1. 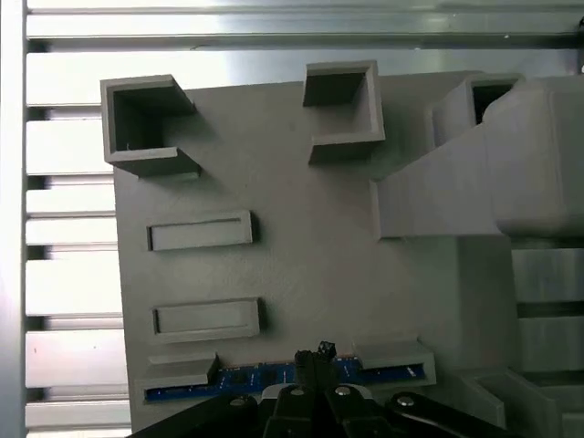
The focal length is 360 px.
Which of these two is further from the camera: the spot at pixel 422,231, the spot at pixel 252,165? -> The spot at pixel 252,165
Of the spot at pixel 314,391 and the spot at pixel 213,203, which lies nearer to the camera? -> The spot at pixel 314,391
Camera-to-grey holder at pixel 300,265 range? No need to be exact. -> 20 centimetres
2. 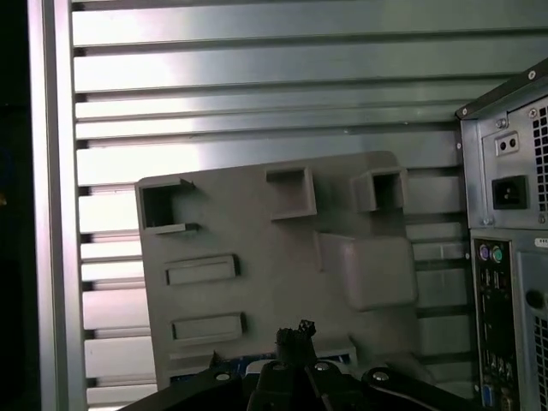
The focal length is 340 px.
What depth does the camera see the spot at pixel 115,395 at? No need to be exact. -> 28 centimetres
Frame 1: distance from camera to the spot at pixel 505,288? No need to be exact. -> 20 centimetres
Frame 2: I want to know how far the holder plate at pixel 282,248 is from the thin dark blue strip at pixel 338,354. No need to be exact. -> 9 centimetres
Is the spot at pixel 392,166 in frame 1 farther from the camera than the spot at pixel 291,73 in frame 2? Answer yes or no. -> No
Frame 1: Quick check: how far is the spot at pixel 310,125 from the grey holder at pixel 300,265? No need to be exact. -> 8 centimetres
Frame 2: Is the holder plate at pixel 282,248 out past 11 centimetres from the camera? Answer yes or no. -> Yes
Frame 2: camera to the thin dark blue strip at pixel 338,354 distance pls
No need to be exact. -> 25 centimetres
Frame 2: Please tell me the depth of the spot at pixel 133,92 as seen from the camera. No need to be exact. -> 29 centimetres
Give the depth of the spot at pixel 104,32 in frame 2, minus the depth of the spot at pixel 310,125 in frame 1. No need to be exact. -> 9 centimetres
